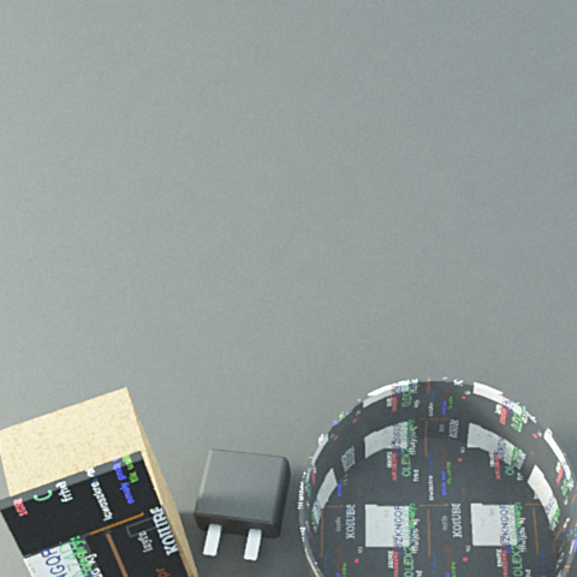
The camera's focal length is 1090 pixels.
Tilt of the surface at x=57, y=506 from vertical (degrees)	23°
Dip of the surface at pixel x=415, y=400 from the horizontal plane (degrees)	89°
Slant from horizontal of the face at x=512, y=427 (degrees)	89°
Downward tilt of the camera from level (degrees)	56°
